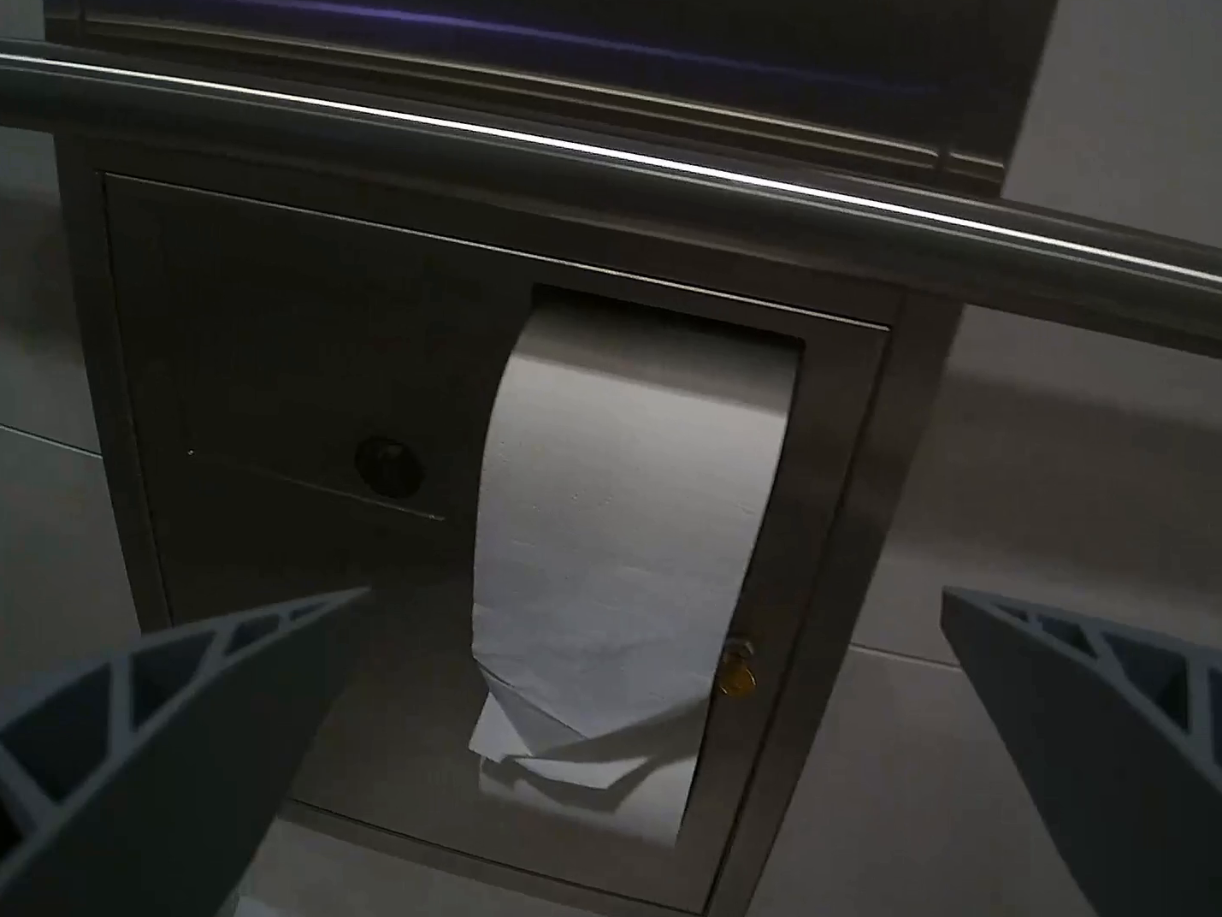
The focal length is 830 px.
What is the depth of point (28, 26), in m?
0.359
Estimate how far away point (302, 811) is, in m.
0.565
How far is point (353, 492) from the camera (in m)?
0.429
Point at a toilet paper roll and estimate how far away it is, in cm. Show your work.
Location: (658, 591)
Endpoints: (477, 527), (738, 597)
Size in pixels = sqrt((738 - 477)**2 + (597 - 527)**2) = 270 px
Actual size ~ 11.7 cm
Distance from the camera = focal length * actual size / size in pixels = 830 * 11.7 / 270 = 36.0 cm
